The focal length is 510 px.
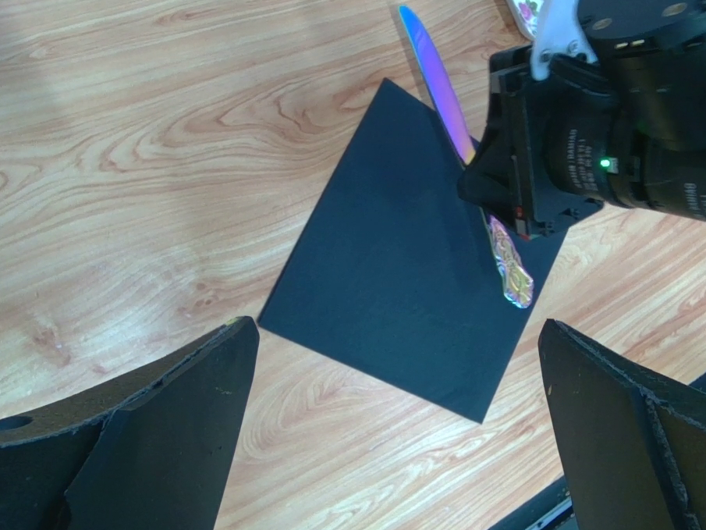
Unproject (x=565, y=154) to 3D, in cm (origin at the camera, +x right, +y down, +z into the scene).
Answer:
(10.3, -5.3, 23.4)

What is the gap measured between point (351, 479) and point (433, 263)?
6.84 inches

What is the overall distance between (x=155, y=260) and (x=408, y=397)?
0.205 metres

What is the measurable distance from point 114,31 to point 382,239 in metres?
0.216

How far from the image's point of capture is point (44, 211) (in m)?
0.319

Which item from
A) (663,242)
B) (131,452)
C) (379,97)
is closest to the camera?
(131,452)

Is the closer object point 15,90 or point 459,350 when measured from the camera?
point 15,90

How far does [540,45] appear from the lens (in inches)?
8.71

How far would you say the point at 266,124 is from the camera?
352mm

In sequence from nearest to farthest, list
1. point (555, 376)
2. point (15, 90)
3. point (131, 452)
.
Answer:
point (131, 452) → point (555, 376) → point (15, 90)

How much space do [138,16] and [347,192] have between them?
171 mm

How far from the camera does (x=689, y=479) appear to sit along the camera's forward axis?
0.069 meters

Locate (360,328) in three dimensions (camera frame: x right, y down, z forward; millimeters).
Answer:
(7, 46, 375)

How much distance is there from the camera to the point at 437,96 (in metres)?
0.379

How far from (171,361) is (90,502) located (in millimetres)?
38

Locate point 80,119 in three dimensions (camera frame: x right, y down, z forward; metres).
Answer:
(-0.164, -0.089, 0.322)

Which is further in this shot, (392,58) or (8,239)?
(392,58)

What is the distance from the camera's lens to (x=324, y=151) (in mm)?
363

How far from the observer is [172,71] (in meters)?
0.335

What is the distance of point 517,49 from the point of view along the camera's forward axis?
0.242 meters

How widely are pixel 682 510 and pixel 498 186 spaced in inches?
10.33

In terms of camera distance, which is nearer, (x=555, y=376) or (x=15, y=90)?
(x=555, y=376)

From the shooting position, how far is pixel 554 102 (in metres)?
0.240
